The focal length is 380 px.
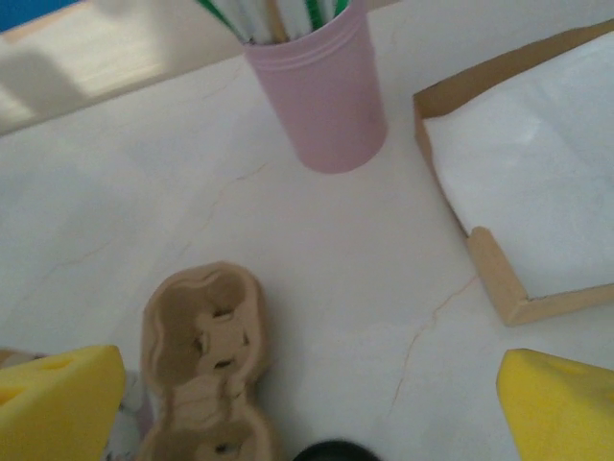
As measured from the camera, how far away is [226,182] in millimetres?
439

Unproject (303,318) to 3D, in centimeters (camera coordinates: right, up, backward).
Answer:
(-0.1, -7.8, -33.5)

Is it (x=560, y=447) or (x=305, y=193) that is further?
(x=305, y=193)

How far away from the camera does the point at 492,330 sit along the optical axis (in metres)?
0.284

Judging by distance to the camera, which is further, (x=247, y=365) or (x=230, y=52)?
(x=230, y=52)

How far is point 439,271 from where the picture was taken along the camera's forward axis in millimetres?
317

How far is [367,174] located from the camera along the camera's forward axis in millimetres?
385

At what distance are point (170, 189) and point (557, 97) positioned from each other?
1.364 feet

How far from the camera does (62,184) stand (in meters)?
0.537

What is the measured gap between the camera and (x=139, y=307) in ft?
1.293

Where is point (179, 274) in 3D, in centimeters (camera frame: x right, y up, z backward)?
(-10.8, -3.8, -32.5)

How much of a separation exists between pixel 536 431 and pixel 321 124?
0.296 m

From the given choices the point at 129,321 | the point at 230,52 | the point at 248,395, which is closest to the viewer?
the point at 248,395

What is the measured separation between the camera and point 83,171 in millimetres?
537

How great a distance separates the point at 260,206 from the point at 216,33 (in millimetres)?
305

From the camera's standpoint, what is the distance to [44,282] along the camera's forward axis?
455 mm

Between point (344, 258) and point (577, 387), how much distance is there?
0.279 meters

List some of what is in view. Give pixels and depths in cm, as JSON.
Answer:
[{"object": "pink plastic tumbler", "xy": [321, 96], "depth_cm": 31.1}, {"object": "brown moulded-pulp cup carrier", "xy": [203, 359], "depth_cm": 32.7}]
